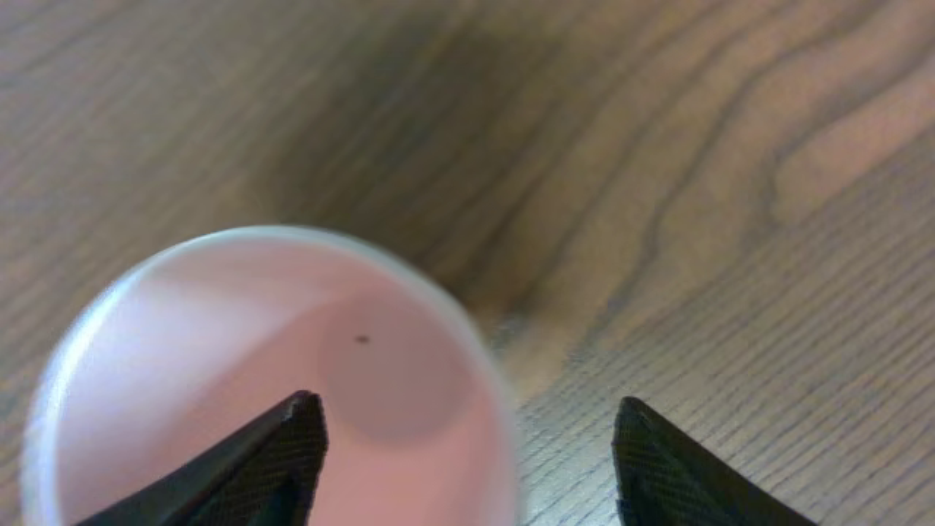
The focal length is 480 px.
Operator: Does the pink cup at (395, 360) lie closer than 100 mm to the tips of the claw? Write 1 for yes and 0 for no.
Robot: 1
